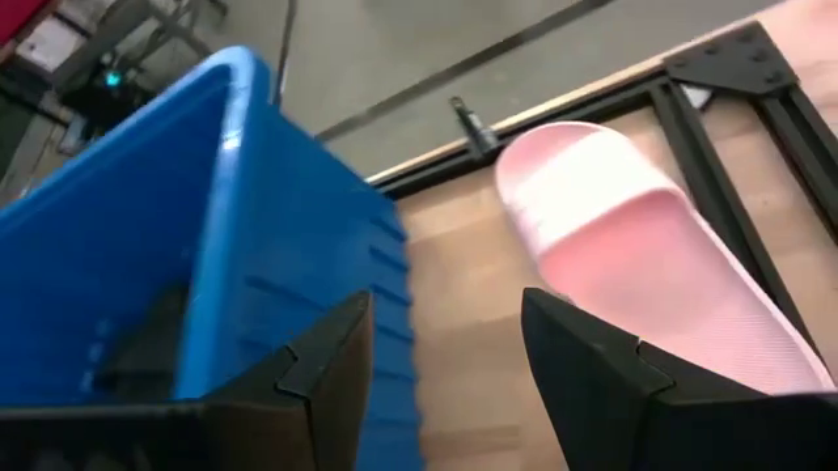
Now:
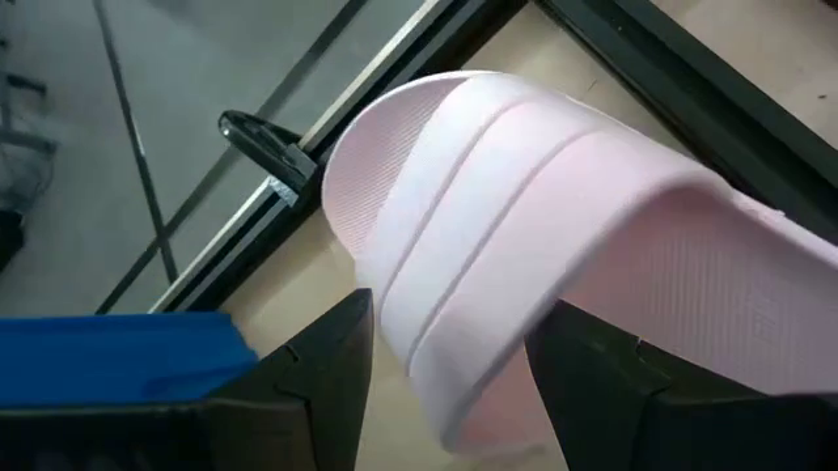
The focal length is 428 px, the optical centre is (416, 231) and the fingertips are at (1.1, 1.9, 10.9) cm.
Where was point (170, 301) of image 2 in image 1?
[378, 183]
